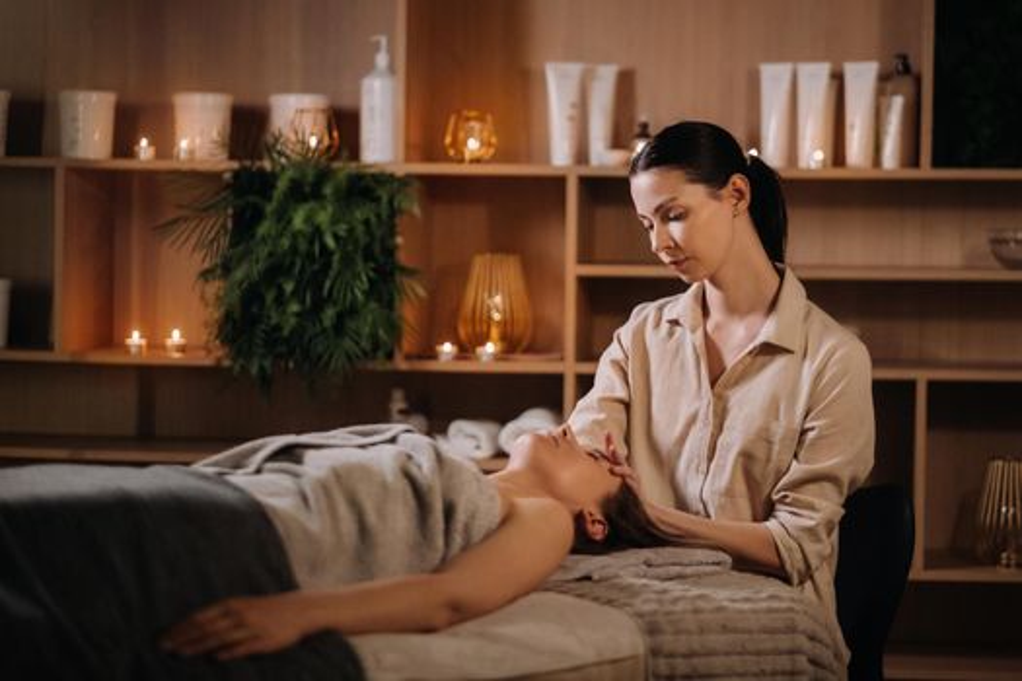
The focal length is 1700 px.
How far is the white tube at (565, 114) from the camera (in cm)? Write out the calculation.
Opposite edges: (565, 62), (565, 166)
Real size ~ 25.6 cm
Apparent size = 166 - 62 = 104 px
Distance = focal length * real size / apparent size = 1700 * 25.6 / 104 = 418.5 cm
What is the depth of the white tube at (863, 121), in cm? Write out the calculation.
Opposite edges: (861, 61), (861, 169)
Real size ~ 25.9 cm
Apparent size = 169 - 61 = 108 px
Distance = focal length * real size / apparent size = 1700 * 25.9 / 108 = 407.7 cm
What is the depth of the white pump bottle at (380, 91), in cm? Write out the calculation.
Opposite edges: (378, 34), (377, 163)
Real size ~ 31.1 cm
Apparent size = sqrt((378 - 377)**2 + (163 - 34)**2) = 129 px
Distance = focal length * real size / apparent size = 1700 * 31.1 / 129 = 409.8 cm
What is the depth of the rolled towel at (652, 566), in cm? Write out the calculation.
Opposite edges: (561, 566), (732, 562)
Real size ~ 24.5 cm
Apparent size = sqrt((732 - 561)**2 + (566 - 562)**2) = 171 px
Distance = focal length * real size / apparent size = 1700 * 24.5 / 171 = 243.6 cm
